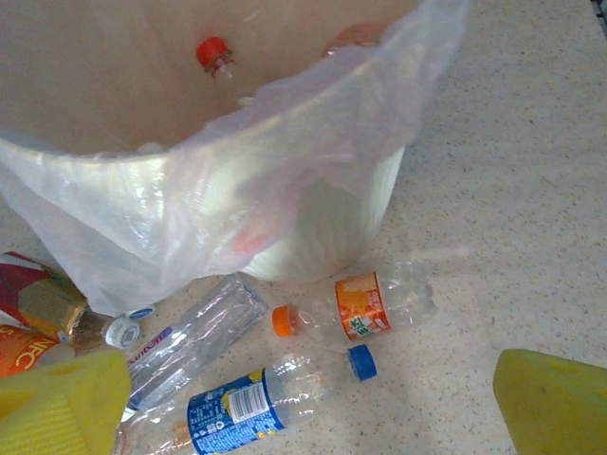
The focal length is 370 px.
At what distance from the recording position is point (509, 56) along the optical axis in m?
0.468

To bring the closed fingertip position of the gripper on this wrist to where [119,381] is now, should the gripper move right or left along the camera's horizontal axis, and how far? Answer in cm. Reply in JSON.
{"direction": "left", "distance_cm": 4.7}

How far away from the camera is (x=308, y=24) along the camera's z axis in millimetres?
334

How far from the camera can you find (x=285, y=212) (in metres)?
0.169

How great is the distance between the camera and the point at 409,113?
0.150 metres

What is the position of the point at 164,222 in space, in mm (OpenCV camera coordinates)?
(-54, -3, 142)

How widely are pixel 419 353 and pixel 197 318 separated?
233 mm

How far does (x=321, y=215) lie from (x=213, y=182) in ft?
0.330

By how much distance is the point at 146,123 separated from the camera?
1.079 feet

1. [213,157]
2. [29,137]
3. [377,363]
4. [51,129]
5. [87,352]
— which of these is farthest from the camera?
[87,352]

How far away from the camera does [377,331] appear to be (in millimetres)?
350

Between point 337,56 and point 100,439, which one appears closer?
point 100,439

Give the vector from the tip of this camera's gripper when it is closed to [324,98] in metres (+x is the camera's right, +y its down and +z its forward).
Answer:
(0.005, -0.079, 0.031)

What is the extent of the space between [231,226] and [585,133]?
450 millimetres

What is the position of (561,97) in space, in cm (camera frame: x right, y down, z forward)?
(30.6, -16.0, 43.7)

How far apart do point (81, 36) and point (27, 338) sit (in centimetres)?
31.0

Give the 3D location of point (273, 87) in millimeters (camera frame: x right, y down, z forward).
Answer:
(-11, -49, 127)

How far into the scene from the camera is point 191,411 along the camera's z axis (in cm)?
32.9

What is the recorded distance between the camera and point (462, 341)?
0.363 m

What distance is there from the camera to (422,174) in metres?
0.432

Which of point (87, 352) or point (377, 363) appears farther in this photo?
point (87, 352)

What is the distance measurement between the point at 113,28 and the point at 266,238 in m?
0.237

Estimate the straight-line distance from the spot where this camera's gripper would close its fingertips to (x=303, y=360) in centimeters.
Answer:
30.4

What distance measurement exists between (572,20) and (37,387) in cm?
63.8

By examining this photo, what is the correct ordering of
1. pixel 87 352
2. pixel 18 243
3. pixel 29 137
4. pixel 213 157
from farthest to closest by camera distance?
pixel 18 243 → pixel 87 352 → pixel 29 137 → pixel 213 157

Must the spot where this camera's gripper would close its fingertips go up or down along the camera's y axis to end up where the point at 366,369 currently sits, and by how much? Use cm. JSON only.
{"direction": "down", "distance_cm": 8.8}

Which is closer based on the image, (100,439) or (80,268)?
(100,439)
